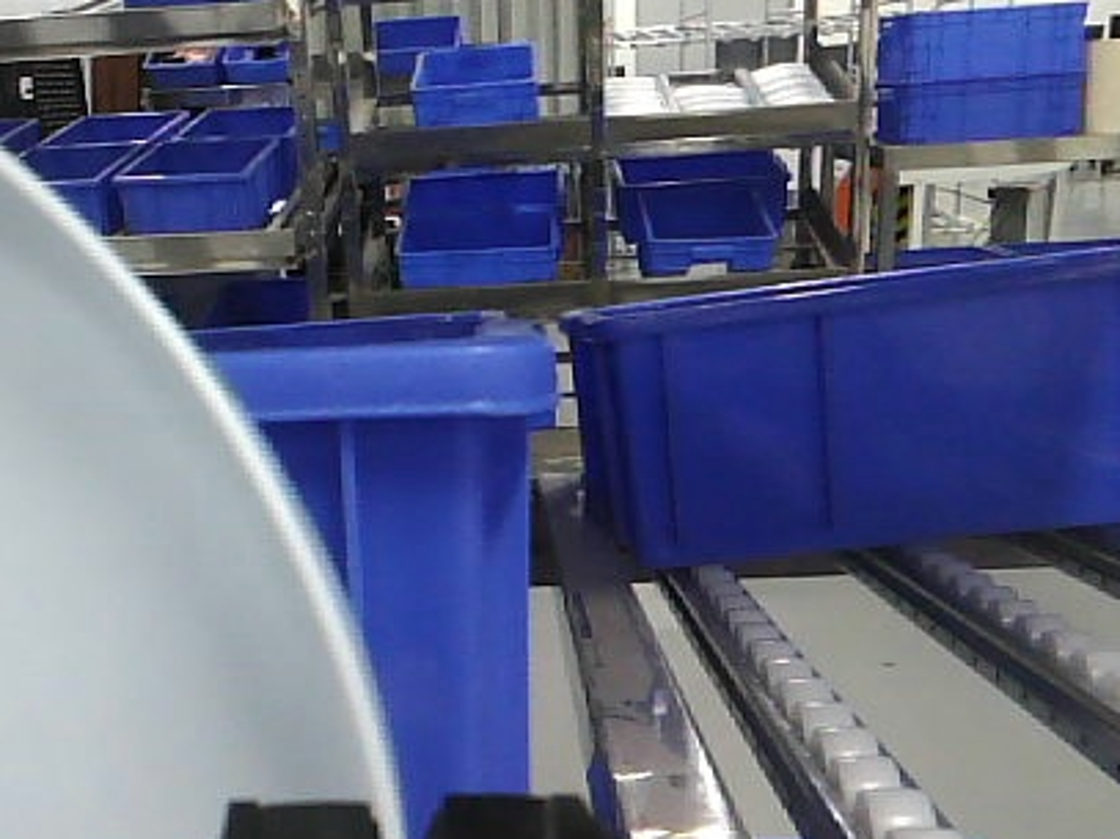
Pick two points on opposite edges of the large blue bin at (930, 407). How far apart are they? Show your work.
Physical span: about 17.6 cm
Edges: (917, 270), (944, 536)
Span in pixels = sqrt((944 - 917)^2 + (536 - 270)^2) = 267 px
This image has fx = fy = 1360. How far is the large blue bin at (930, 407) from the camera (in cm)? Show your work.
Depth = focal length * physical span / span in pixels = 1360 * 17.6 / 267 = 89.6 cm
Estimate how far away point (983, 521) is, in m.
0.891
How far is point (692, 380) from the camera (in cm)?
87.2
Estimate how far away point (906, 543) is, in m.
0.901
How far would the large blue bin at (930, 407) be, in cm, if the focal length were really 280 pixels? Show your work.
Depth = focal length * physical span / span in pixels = 280 * 17.6 / 267 = 18.5 cm
